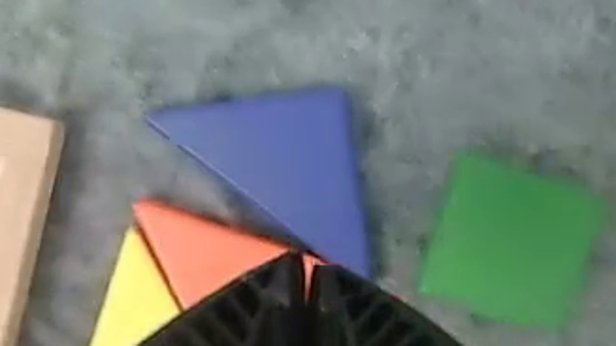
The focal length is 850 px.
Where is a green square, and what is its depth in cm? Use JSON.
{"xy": [511, 237], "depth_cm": 19.5}
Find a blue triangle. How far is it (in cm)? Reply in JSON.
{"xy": [285, 166], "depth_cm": 19.1}
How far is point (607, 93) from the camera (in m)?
0.205
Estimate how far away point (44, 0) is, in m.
0.197
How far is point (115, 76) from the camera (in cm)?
19.7
